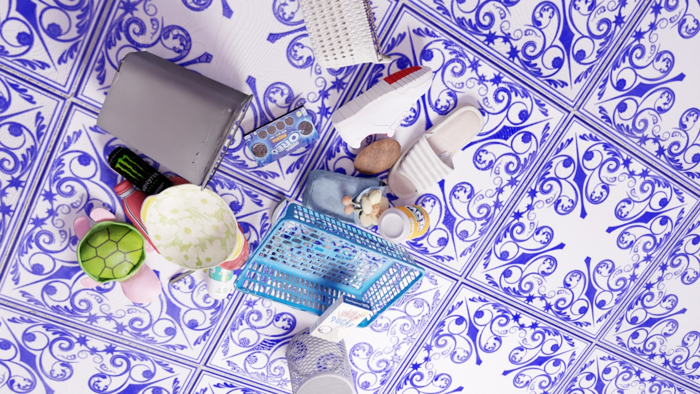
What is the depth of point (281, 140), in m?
1.079
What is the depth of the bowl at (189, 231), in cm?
104.8
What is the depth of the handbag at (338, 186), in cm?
112.2
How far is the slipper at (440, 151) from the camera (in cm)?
115.7
